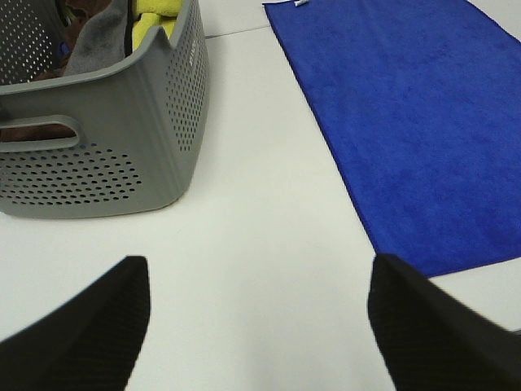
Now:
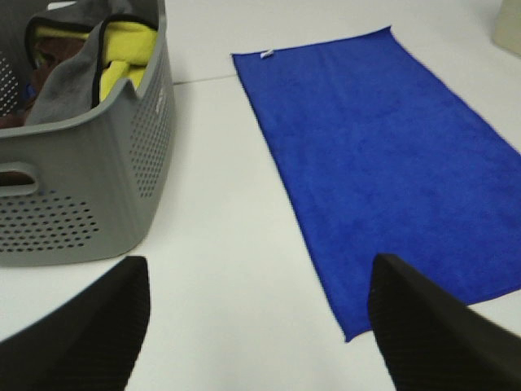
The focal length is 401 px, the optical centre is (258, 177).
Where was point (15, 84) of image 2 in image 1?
[49, 43]
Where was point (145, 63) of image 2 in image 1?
[176, 14]
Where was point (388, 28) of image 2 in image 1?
out of view
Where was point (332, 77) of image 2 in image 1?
[373, 22]
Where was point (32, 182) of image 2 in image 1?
[74, 134]
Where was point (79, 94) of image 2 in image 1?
[112, 49]
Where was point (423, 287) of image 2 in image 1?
on the gripper
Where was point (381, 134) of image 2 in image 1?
[428, 80]
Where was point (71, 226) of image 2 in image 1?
[114, 179]
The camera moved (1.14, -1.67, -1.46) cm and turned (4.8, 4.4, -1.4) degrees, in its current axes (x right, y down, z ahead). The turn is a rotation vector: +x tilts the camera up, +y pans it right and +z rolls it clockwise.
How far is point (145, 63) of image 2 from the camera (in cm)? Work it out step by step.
In image 1: (176, 14)
Lens distortion: small
Without the rotation = (176, 14) rotated by (-4.8, -4.4, 1.4) degrees = (150, 47)
Shift in y = 47 - 63 = -16 px
Pixels from centre = 47 - 177 = -130 px
Depth = (focal length × move down - pixels from centre × move ahead) / shift = (401 × (-1.67) - (-130) × (-1.46)) / (-16) = (-669.67 - 189.8) / (-16) = -859.47 / (-16) = 53.7 cm
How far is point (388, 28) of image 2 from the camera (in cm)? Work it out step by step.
In image 1: out of view, so can't triangulate
Depth ≈ 83.2 cm
